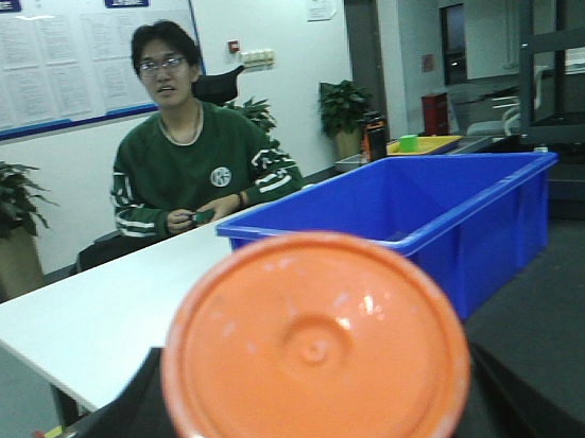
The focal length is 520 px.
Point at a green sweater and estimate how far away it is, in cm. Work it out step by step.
Position in the image: (161, 175)
Edge pixels: (111, 192), (268, 138)
Apparent size = √((268 − 111)² + (192 − 138)²) = 166 px
Physical size ≈ 56.0 cm
Depth = focal length × physical size / apparent size = 520 × 56.0 / 166 = 175.4 cm
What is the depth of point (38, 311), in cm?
112.2
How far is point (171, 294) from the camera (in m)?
1.086
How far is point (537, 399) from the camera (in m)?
0.092
